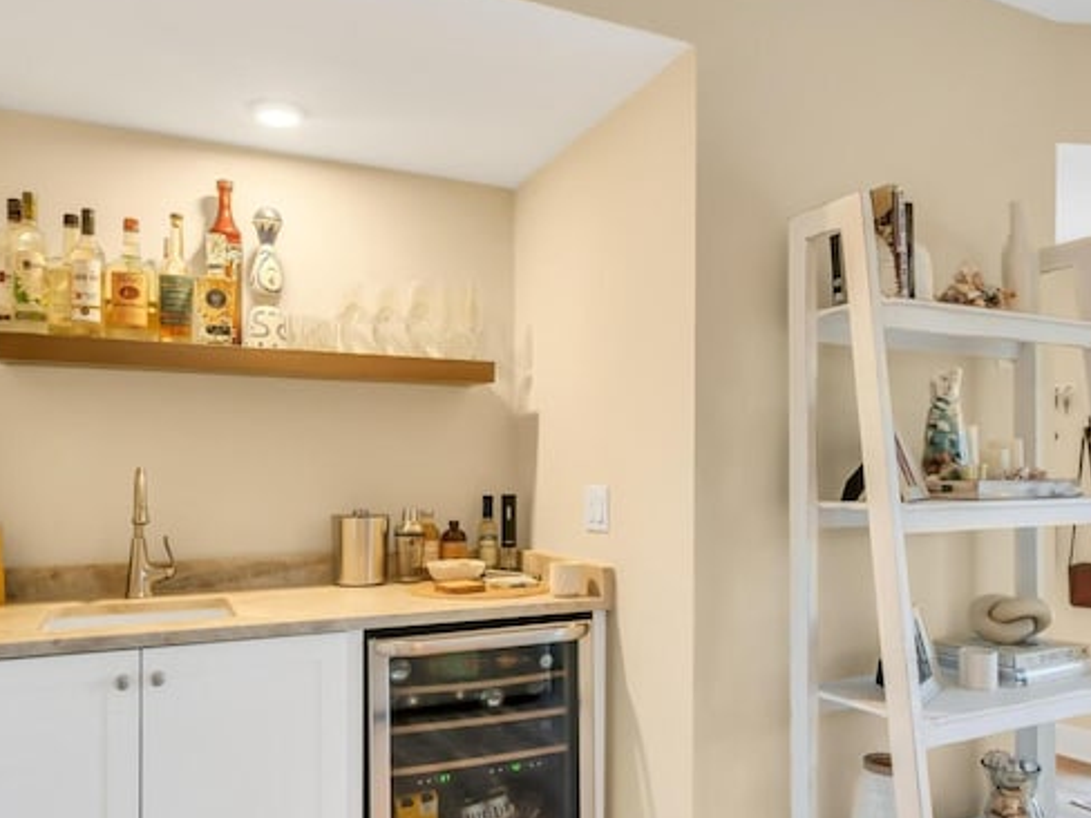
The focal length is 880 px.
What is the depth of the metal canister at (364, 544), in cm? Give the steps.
Opposite edges: (361, 509), (361, 588)
Real span ≈ 22.4 cm
Span in pixels = 588 − 509 = 79 px
Distance = focal length × real span / span in pixels = 880 × 22.4 / 79 = 249.5 cm
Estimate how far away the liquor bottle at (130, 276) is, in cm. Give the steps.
Opposite edges: (131, 218), (129, 333)
Real span ≈ 29.3 cm
Span in pixels = √((131 − 129)² + (333 − 218)²) = 115 px
Distance = focal length × real span / span in pixels = 880 × 29.3 / 115 = 224.2 cm
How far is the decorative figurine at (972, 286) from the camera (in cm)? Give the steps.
Opposite edges: (941, 290), (1016, 299)
Real span ≈ 17.1 cm
Span in pixels = √((1016 − 941)² + (299 − 290)²) = 76 px
Distance = focal length × real span / span in pixels = 880 × 17.1 / 76 = 198.0 cm
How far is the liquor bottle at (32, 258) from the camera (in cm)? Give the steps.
Opposite edges: (26, 191), (30, 326)
Real span ≈ 32.6 cm
Span in pixels = √((30 − 26)² + (326 − 191)²) = 135 px
Distance = focal length × real span / span in pixels = 880 × 32.6 / 135 = 212.5 cm
